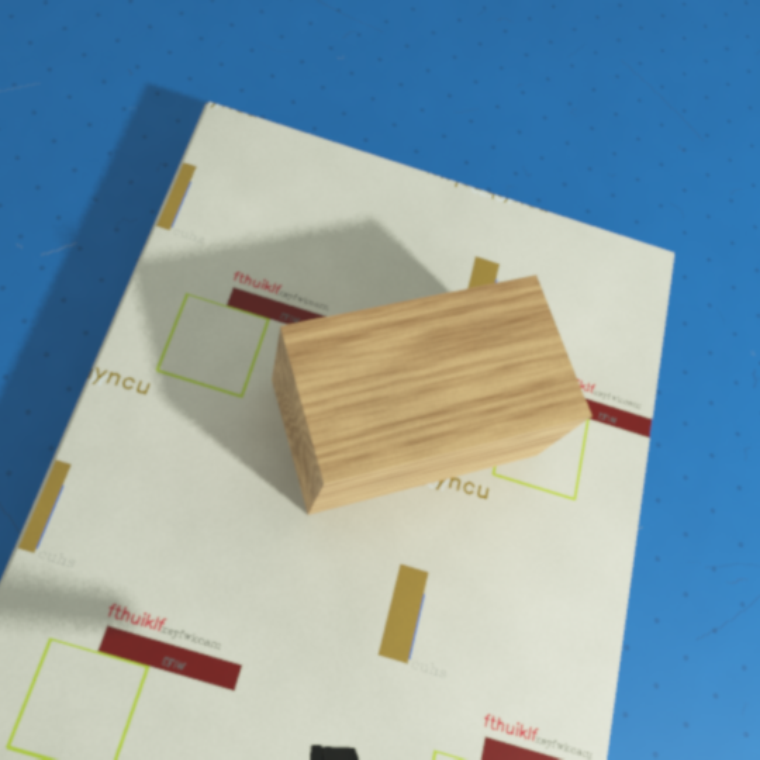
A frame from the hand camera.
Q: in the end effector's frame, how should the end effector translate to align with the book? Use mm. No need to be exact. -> right 7mm, up 21mm
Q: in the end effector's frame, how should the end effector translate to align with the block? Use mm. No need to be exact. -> right 55mm, up 59mm
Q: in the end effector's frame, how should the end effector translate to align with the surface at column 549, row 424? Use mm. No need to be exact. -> right 84mm, up 51mm
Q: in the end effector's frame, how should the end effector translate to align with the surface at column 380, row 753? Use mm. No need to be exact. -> right 46mm, down 24mm
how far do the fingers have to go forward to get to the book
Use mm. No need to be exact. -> about 54mm
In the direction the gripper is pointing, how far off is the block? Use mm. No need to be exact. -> about 44mm
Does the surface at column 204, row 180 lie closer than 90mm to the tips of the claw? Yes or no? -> no
